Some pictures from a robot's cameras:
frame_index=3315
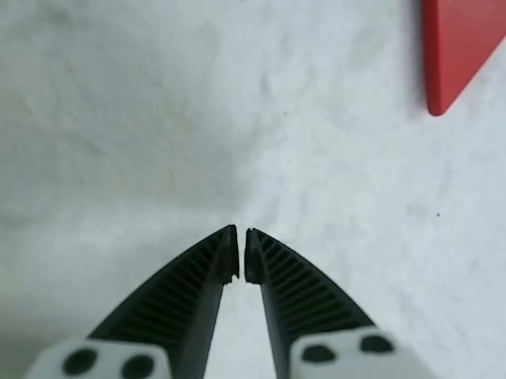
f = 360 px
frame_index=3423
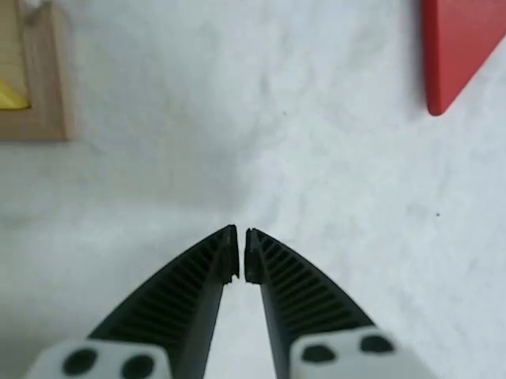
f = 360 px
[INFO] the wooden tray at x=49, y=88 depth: 127 millimeters.
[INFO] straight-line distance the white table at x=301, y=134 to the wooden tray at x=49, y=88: 92 millimeters.
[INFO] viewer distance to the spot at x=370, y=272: 152 millimeters.
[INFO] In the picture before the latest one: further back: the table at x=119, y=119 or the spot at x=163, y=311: The table at x=119, y=119.
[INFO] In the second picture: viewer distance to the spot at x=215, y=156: 136 millimeters.
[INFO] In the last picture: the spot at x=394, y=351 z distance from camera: 74 millimeters.
